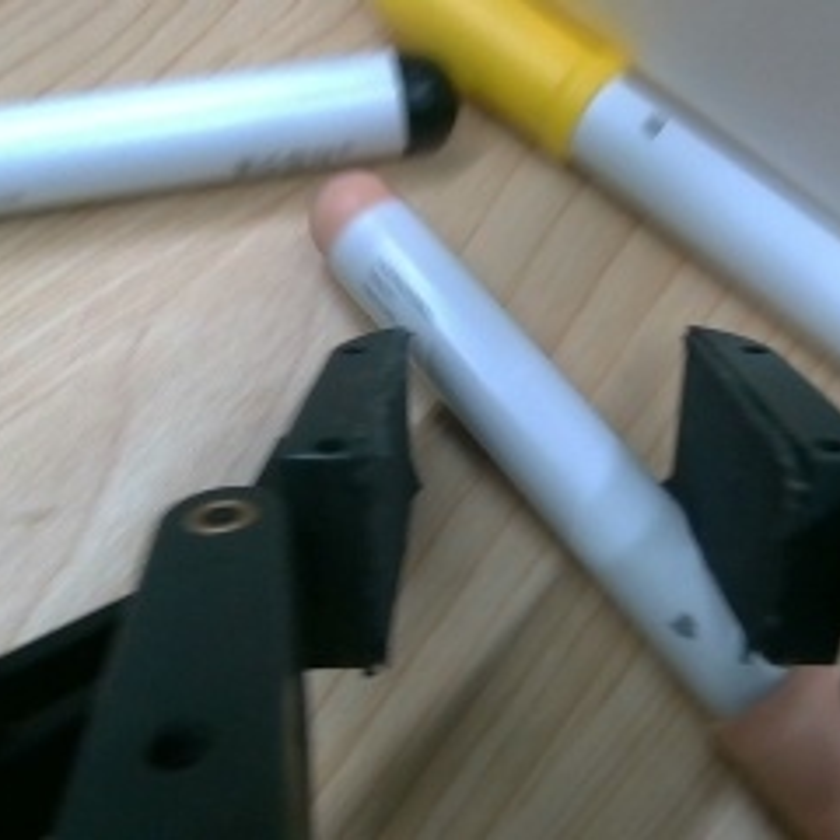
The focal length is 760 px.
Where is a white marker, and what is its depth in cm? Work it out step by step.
Position in the image: (617, 516)
Endpoints: (329, 184), (764, 692)
Span in pixels = sqrt((764 - 329)^2 + (692 - 184)^2) = 669 px
Actual span ≈ 9.2 cm
Distance from the camera = focal length * actual span / span in pixels = 760 * 9.2 / 669 = 10.5 cm
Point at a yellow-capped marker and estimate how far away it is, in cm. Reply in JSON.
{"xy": [533, 68], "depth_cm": 11.7}
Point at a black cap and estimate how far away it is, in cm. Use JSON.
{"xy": [432, 96], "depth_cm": 11.7}
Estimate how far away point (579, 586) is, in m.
0.11
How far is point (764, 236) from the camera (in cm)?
11.1
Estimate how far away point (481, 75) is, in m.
0.12
